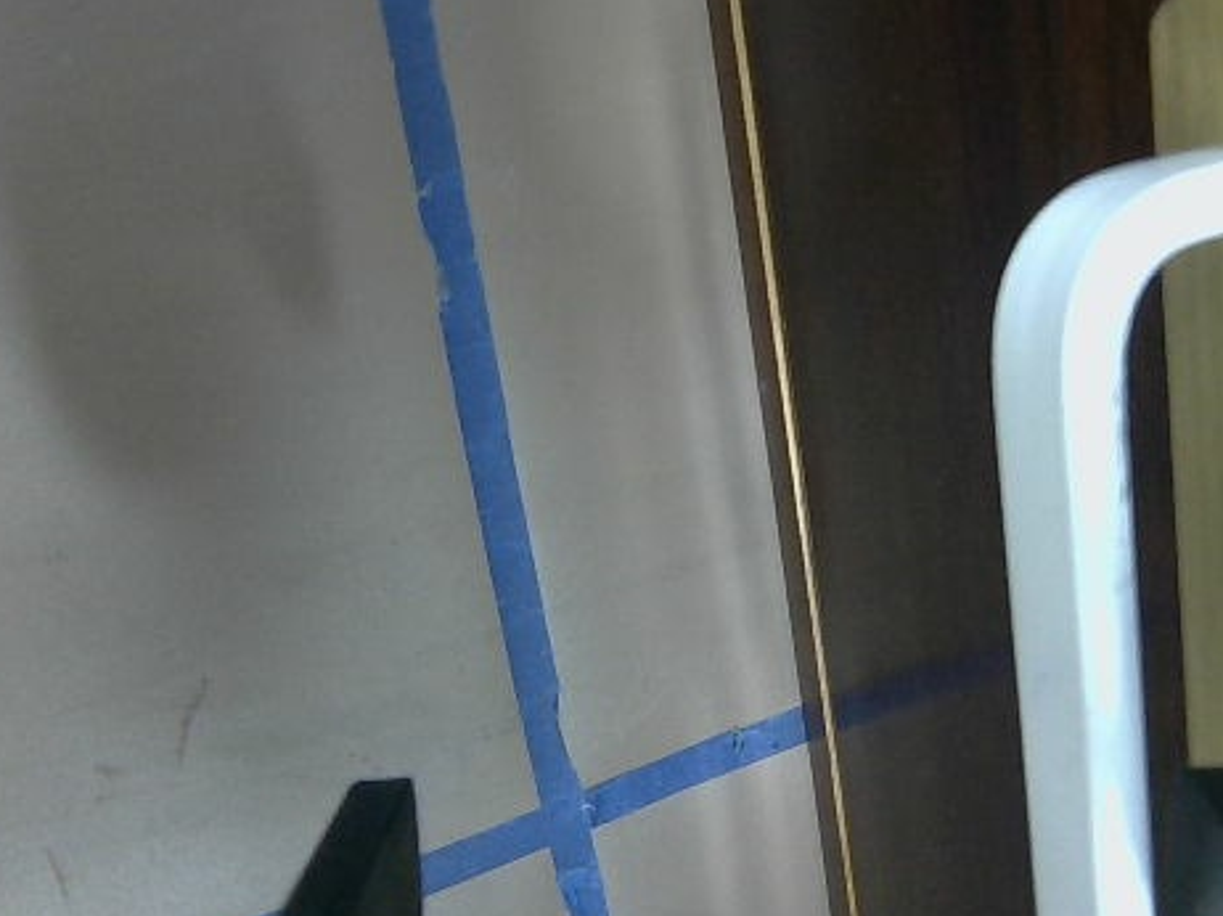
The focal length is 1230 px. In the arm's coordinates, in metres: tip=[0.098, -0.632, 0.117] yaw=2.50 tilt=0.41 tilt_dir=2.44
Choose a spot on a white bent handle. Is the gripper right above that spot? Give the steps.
White bent handle: pixel (1091, 250)
Going straight down, the gripper lands at: (533, 558)
Error right in the image ≈ 0.015 m
Error up in the image ≈ 0.072 m
Image right, in the arm's axes = (cos(yaw), sin(yaw)) = (cos(2.50), sin(2.50)) = (-0.801, 0.598)
Image up, in the arm's axes = (-sin(yaw), cos(yaw)) = (-0.598, -0.801)
Move = error right × image right + error up × image up = 0.015 × (-0.801, 0.598) + 0.072 × (-0.598, -0.801) = (-0.055, -0.049) m
Goal = tip + move = (0.098, -0.632) + (-0.055, -0.049) = (0.043, -0.681) m
Distance to move = √((-0.055)² + (-0.049)²) = 0.074 m
Lined up (within 0.02 m)? 0.074 ≥ 0.02, so no
